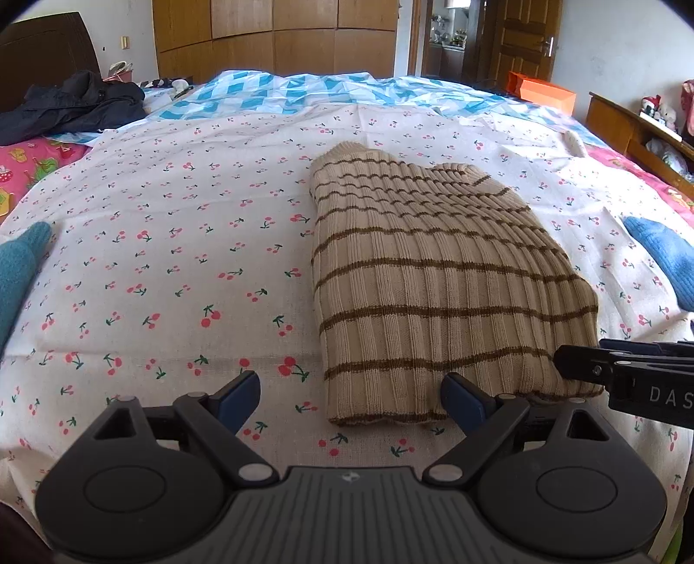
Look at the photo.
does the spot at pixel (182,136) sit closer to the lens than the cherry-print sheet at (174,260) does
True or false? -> false
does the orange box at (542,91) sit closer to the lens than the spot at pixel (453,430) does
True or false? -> false
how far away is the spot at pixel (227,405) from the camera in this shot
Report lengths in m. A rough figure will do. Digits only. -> 0.11
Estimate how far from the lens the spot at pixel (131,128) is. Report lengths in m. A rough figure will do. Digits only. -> 0.52
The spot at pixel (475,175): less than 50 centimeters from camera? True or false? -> true
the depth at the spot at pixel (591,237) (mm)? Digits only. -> 299
